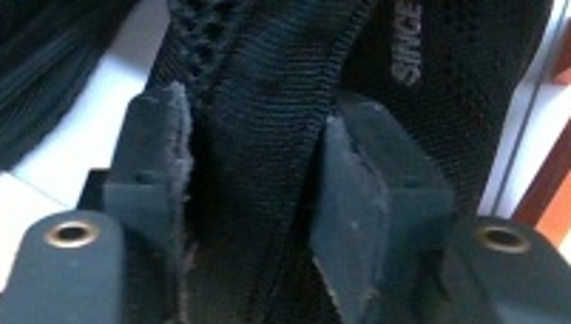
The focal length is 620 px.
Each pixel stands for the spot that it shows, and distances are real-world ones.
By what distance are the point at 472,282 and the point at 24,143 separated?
5.99 inches

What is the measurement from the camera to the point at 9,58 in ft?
0.54

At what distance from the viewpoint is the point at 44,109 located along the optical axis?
0.18m

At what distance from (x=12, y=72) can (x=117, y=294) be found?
12.8 centimetres

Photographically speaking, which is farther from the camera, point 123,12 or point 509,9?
point 123,12

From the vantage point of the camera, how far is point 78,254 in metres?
0.07

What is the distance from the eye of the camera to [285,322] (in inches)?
3.86

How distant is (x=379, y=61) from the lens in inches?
5.01

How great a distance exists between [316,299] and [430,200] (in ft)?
0.10

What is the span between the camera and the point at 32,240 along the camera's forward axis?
0.07m

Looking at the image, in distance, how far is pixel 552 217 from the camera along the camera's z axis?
154 millimetres

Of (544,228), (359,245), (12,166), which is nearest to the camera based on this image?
(359,245)

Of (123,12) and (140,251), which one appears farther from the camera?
(123,12)

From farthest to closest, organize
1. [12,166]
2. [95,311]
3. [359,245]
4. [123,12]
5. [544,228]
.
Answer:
[123,12] > [12,166] > [544,228] > [359,245] > [95,311]

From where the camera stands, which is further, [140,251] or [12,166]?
[12,166]

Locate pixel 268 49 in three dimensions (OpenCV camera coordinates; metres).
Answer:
(-0.003, -0.016, 0.087)

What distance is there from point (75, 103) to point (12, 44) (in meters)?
0.04

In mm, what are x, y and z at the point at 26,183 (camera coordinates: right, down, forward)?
(-79, 7, 182)

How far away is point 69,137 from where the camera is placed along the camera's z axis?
19.4 cm

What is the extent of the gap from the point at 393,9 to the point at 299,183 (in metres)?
0.06

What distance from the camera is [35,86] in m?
0.18

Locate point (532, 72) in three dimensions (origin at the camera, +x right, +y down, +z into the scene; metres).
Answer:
(0.088, -0.033, 0.234)
